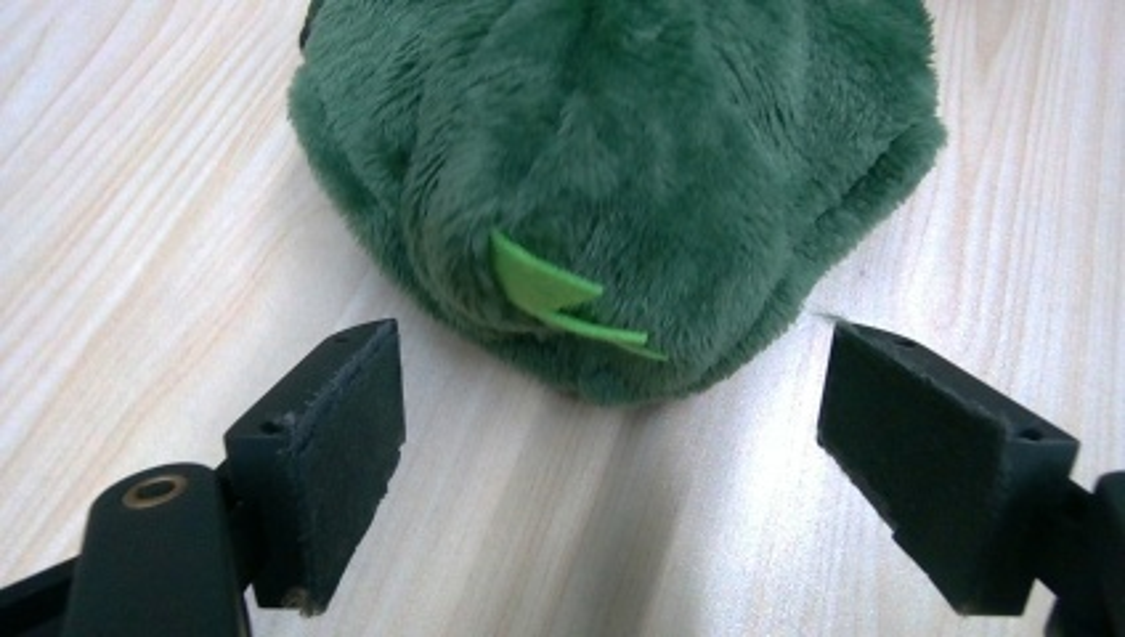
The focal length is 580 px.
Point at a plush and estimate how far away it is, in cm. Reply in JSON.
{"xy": [606, 165], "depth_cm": 10.3}
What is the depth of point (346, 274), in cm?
16.5
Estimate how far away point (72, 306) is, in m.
0.160
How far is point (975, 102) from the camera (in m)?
0.193
